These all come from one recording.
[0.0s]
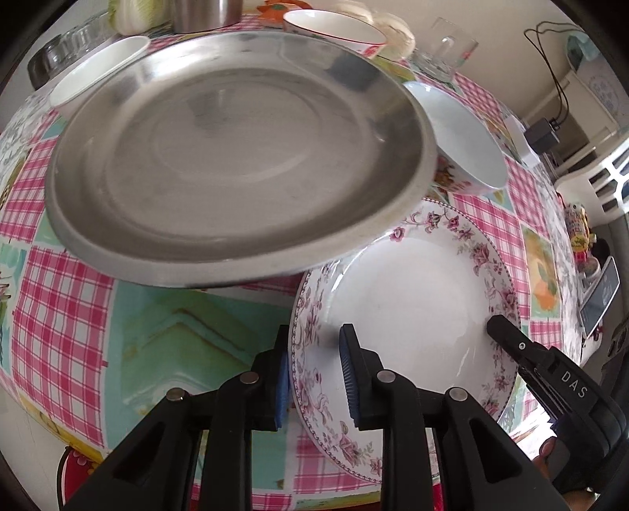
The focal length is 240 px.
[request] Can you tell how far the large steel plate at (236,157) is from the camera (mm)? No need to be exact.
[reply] around 120 mm
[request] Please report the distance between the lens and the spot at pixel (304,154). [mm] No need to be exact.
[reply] around 129 mm
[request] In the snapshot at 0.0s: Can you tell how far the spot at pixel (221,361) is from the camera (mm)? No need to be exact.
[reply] around 116 mm
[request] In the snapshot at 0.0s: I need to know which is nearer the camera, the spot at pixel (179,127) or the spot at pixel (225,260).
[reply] the spot at pixel (225,260)
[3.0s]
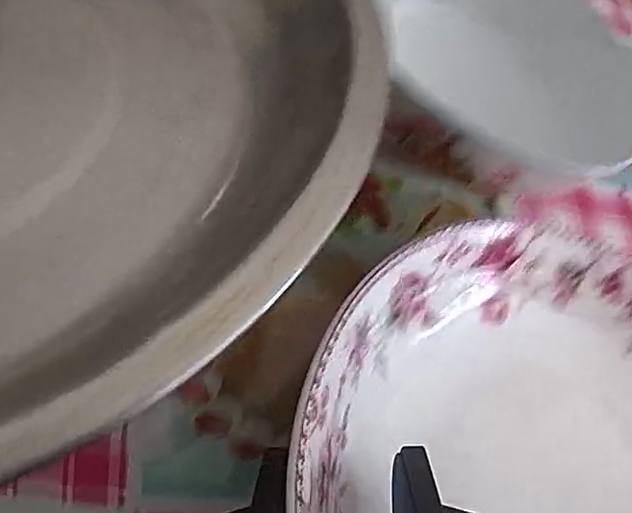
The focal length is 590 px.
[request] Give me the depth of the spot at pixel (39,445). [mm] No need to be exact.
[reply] around 69 mm
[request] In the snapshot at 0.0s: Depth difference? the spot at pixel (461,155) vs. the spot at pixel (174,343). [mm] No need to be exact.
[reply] around 61 mm
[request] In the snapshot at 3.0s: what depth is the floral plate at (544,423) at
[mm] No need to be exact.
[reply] around 164 mm
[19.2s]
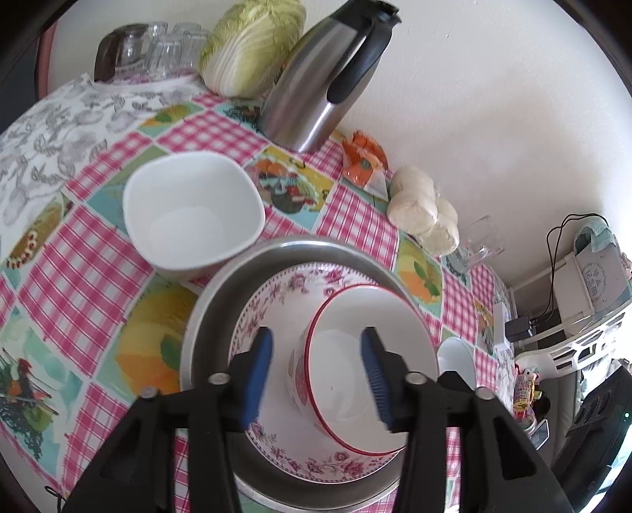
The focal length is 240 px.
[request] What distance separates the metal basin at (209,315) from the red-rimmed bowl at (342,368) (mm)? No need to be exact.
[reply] around 113 mm
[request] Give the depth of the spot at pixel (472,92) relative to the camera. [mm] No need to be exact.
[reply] around 311 mm
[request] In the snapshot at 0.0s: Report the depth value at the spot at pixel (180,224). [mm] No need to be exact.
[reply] around 101 mm
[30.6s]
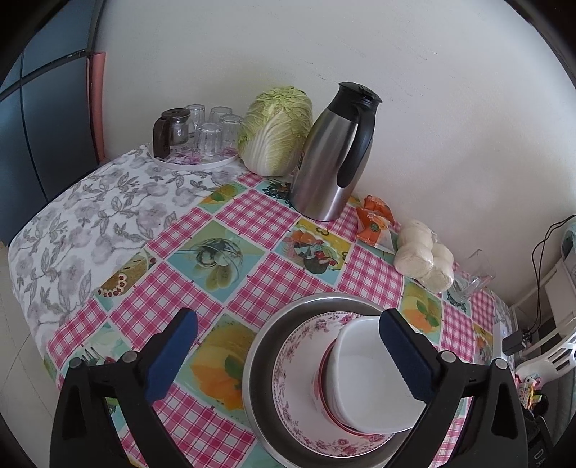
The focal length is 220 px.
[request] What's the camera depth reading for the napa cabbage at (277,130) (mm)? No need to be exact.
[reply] around 389 mm
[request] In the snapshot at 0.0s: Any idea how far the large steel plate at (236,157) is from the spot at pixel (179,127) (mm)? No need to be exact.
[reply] around 53 mm
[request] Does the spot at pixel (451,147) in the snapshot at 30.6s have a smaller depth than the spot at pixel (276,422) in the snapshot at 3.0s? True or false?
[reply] false
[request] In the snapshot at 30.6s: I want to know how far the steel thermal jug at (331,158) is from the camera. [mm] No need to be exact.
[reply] around 364 mm
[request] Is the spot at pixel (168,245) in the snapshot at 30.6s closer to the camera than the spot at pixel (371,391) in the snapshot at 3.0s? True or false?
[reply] false
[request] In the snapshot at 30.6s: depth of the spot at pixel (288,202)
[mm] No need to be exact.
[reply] around 477 mm
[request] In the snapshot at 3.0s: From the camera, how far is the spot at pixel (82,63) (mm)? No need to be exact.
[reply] around 152 mm
